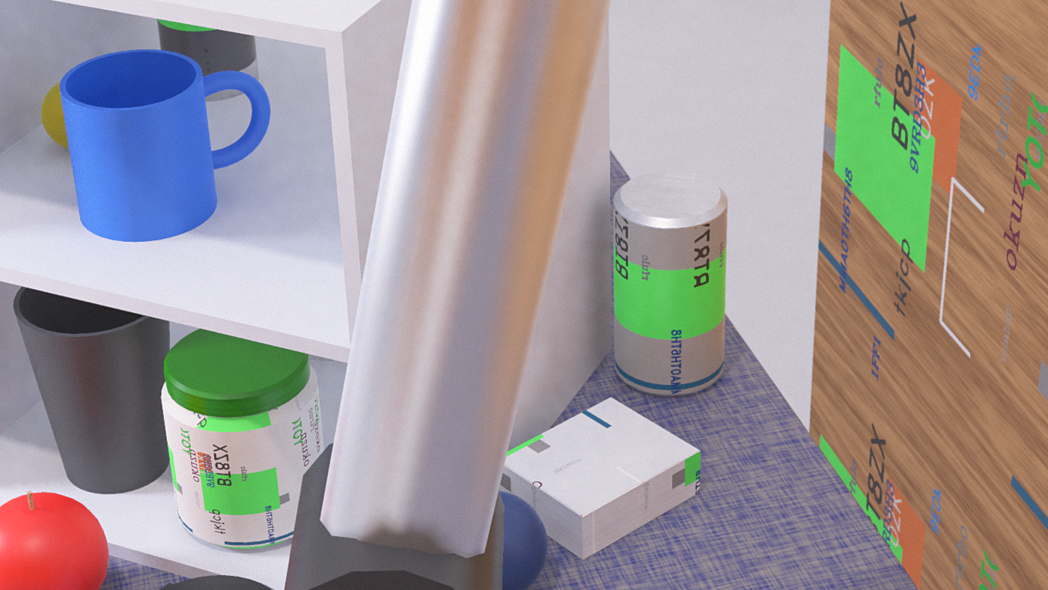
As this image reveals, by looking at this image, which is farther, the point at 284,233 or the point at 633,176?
the point at 633,176

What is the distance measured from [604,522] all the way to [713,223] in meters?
0.190

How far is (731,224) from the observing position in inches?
111.52

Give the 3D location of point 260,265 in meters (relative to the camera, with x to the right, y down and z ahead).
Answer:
(-0.133, -0.015, 1.084)

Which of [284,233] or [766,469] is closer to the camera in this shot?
[284,233]

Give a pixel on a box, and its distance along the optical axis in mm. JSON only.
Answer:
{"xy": [601, 475], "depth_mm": 1164}

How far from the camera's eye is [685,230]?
1.217 m

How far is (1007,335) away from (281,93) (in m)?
0.499

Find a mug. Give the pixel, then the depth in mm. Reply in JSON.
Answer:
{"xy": [152, 145], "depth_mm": 1082}

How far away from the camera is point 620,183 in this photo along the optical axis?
1.510 m

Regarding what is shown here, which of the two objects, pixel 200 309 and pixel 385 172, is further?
pixel 200 309

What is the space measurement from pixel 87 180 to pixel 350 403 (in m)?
0.357

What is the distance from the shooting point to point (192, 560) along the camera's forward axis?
45.10 inches

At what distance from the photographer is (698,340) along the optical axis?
1.259m

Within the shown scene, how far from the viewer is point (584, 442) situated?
3.908 feet

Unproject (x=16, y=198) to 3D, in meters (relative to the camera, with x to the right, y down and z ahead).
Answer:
(-0.272, -0.052, 1.152)

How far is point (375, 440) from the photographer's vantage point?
787mm

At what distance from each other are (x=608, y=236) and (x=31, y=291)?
0.340m

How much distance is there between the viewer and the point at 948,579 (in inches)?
61.45
